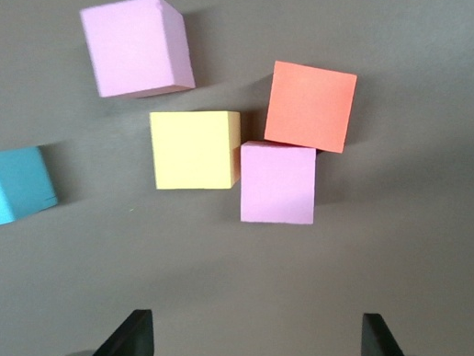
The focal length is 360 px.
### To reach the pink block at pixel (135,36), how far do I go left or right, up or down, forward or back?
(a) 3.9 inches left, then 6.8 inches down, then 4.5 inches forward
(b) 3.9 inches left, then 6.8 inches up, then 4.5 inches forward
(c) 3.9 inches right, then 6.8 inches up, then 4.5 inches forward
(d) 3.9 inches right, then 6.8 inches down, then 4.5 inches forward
(b)

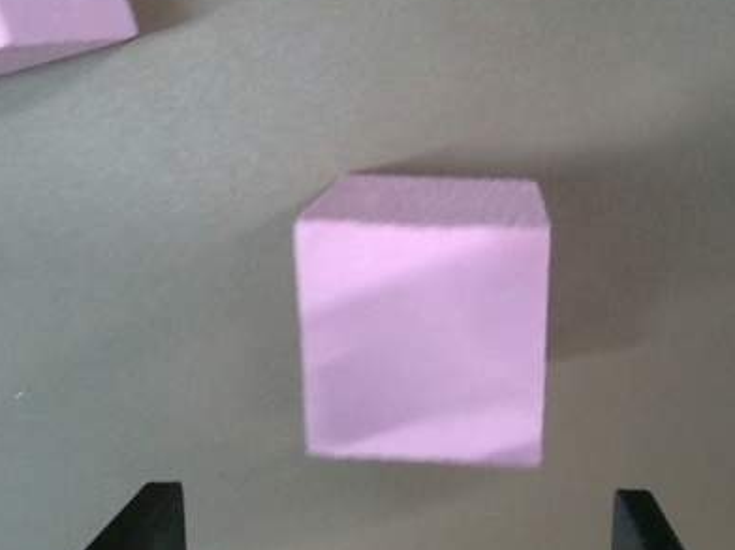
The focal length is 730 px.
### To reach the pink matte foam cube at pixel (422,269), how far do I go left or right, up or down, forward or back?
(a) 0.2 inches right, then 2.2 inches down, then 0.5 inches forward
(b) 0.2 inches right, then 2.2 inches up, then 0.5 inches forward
(b)

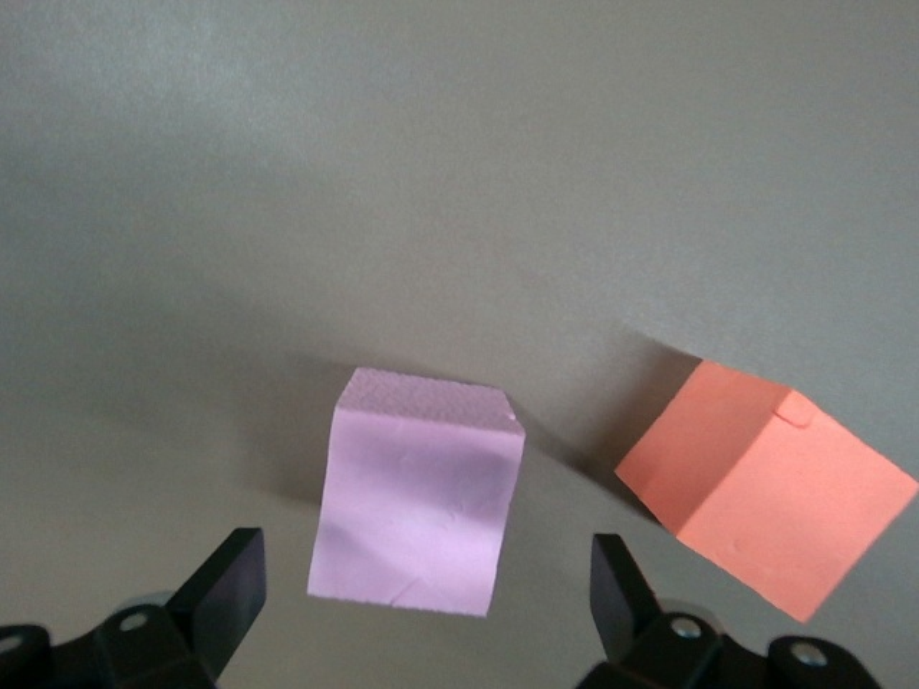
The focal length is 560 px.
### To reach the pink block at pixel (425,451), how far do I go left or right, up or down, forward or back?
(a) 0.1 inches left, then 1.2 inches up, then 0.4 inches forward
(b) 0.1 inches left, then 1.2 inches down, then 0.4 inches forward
(a)

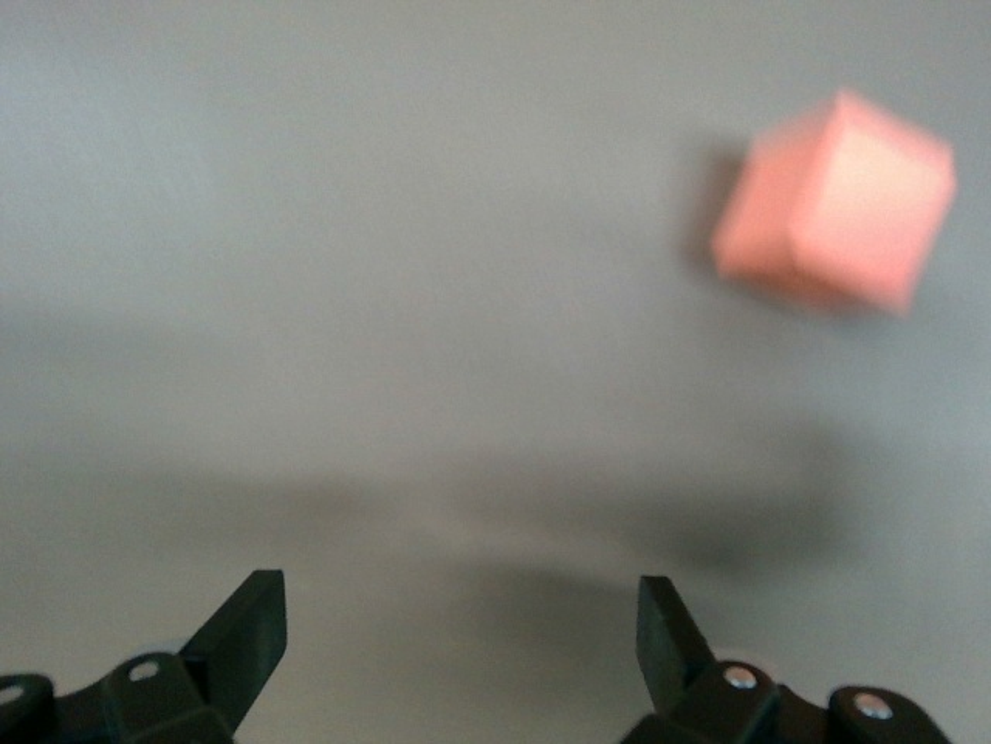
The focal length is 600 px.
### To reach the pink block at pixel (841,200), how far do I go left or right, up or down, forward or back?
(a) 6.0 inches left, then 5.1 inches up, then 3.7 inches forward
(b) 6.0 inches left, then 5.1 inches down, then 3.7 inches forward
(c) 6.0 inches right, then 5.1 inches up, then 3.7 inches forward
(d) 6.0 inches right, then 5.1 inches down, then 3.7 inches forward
(c)

